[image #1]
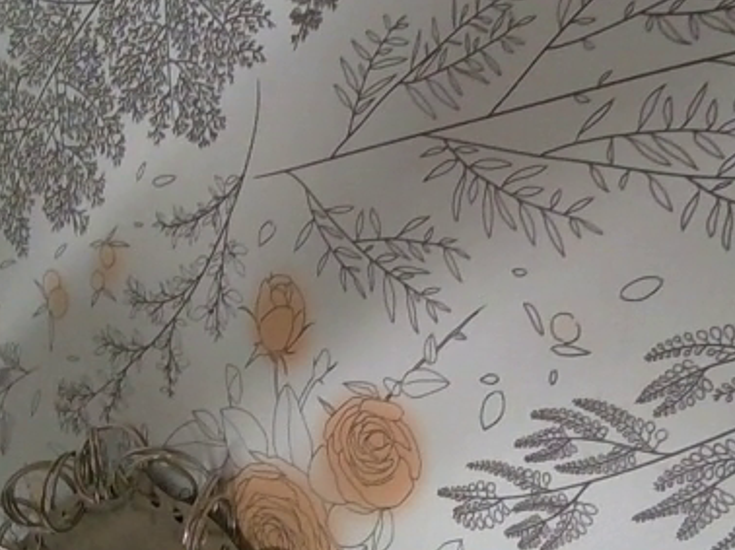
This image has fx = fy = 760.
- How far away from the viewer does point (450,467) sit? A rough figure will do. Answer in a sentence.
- It's roughly 16 centimetres from the lens.
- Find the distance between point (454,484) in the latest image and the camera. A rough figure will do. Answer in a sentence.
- It's 16 centimetres away.
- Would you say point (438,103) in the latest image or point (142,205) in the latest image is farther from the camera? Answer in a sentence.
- The more distant is point (142,205) in the latest image.
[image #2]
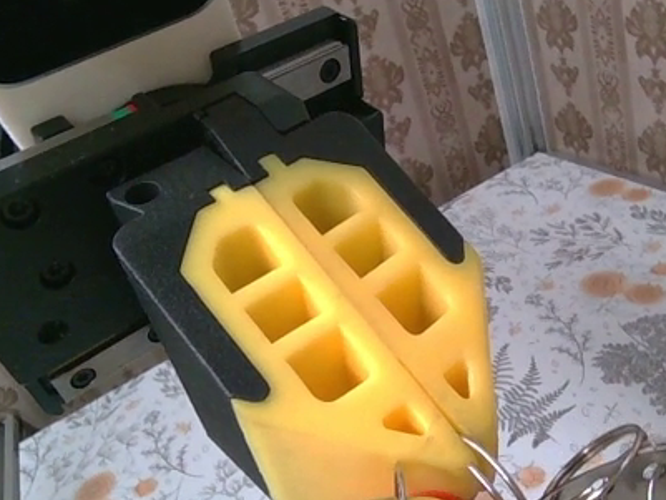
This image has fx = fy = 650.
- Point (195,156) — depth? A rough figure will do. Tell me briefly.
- 12 centimetres from the camera.
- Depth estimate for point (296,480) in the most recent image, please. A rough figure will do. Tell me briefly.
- 11 centimetres from the camera.
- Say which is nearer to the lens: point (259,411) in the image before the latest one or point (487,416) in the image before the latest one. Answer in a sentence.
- Point (487,416) in the image before the latest one is closer to the camera.
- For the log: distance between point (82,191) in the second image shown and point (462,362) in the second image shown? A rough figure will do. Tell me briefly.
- 7 centimetres or so.
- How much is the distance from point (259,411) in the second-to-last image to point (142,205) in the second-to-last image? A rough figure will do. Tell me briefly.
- approx 7 centimetres
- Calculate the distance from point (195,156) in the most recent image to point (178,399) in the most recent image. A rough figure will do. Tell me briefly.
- Estimated: 58 centimetres.
